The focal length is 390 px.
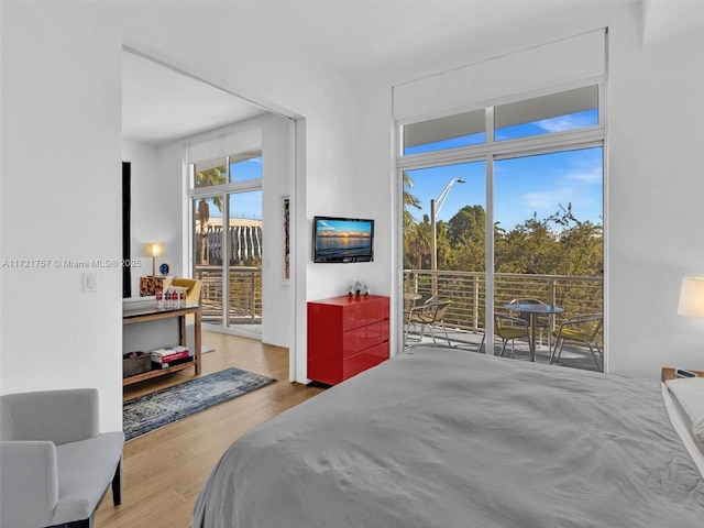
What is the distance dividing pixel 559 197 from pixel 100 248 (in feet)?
11.4

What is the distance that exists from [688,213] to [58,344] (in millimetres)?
4115

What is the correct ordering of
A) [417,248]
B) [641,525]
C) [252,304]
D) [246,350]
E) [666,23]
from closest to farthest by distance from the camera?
[641,525], [666,23], [417,248], [246,350], [252,304]

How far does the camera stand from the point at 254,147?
5.46m

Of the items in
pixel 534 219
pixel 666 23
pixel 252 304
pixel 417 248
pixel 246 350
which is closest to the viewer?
pixel 666 23

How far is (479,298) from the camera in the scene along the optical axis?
3807 millimetres

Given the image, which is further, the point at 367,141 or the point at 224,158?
the point at 224,158

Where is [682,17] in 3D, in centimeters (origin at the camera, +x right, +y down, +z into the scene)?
(225, -168, 264)

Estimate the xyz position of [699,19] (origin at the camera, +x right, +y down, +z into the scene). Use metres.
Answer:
(2.38, -1.68, 2.66)

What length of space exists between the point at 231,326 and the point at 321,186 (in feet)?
10.5

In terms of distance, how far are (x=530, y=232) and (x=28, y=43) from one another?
3.69 metres

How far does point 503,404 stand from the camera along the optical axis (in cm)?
154

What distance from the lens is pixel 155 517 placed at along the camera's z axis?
1823mm

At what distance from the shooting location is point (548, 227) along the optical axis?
344 centimetres

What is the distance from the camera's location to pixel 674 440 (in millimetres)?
1270

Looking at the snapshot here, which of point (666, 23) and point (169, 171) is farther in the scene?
point (169, 171)

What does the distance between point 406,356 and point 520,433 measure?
97 centimetres

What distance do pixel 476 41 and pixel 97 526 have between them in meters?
4.22

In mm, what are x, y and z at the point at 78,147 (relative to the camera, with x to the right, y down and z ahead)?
(-1488, -632, 2109)

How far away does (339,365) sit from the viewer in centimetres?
352

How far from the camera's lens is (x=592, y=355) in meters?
3.30

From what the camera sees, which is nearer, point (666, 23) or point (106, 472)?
point (106, 472)

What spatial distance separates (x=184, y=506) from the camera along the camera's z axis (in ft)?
6.26
